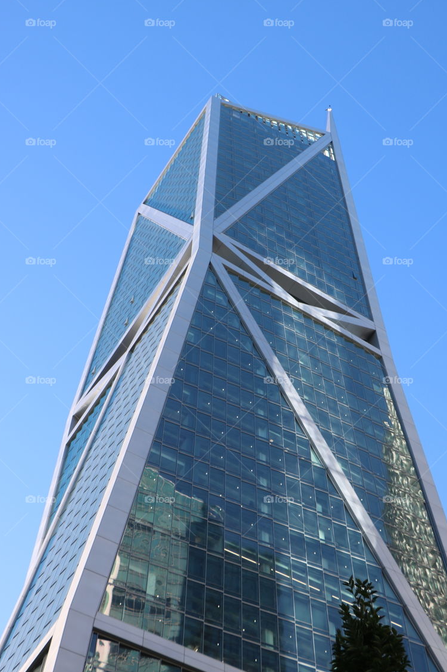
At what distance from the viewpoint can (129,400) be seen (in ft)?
163

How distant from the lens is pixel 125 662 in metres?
31.5

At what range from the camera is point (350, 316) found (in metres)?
65.6

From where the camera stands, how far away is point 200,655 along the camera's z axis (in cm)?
3351

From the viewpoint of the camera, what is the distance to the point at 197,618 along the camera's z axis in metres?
34.8

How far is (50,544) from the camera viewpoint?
1903 inches

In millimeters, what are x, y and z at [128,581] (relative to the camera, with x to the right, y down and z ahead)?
(-3770, 9719, 34388)

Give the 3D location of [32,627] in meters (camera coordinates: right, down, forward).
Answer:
(-8.37, 12.73, 38.07)

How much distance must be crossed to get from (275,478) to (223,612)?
10.2 meters

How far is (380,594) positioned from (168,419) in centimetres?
1356

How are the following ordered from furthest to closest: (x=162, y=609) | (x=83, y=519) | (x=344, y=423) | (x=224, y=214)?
(x=224, y=214) > (x=344, y=423) > (x=83, y=519) > (x=162, y=609)

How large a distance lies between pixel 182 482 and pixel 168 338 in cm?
1051

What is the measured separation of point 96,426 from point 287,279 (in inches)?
714

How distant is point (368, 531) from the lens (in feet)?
150

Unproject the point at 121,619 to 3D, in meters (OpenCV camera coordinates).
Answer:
(-3.84, 10.71, 32.78)

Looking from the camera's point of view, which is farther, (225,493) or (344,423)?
(344,423)

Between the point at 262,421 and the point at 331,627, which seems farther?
the point at 262,421

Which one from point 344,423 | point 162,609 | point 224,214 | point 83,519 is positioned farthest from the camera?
point 224,214

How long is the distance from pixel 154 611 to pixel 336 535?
44.0ft

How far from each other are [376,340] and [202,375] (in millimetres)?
21439

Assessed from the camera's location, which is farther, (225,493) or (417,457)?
(417,457)

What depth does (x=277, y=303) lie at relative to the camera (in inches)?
2358

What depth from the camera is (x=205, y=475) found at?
4160 cm
